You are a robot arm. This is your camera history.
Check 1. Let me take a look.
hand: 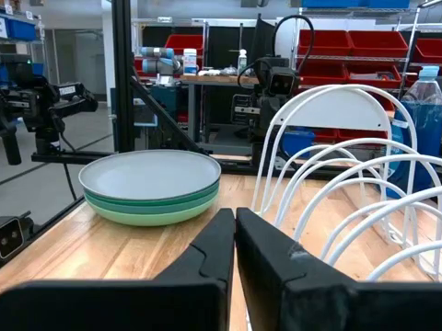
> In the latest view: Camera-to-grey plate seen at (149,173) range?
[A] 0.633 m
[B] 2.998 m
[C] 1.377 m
A
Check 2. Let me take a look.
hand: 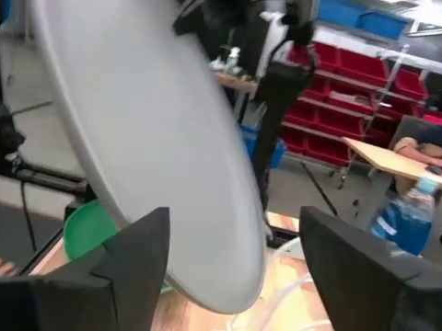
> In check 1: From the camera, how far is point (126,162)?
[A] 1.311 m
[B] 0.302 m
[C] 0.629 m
C
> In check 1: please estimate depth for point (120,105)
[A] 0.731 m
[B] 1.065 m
A
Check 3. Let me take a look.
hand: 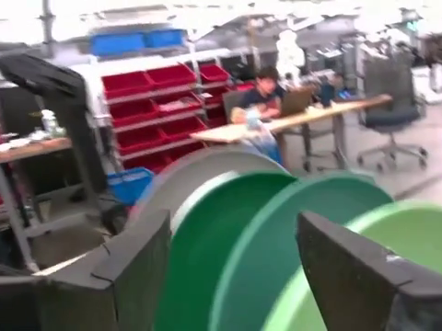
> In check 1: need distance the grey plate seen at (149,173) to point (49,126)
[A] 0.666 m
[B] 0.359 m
B
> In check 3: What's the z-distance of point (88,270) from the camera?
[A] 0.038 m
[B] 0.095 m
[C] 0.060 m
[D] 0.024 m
C
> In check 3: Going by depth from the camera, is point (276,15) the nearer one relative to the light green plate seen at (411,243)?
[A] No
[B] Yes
A
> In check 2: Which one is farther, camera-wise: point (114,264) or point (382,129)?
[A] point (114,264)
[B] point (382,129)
B
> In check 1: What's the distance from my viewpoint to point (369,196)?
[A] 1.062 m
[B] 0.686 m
B
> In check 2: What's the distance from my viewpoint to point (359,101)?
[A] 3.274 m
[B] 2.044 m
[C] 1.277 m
A
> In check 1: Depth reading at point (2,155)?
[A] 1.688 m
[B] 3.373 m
B
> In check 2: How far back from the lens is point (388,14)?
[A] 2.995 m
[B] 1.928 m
A
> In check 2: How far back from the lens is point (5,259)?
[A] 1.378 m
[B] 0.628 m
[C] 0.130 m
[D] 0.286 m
A
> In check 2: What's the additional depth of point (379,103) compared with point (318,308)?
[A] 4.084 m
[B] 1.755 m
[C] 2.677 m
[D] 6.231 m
C
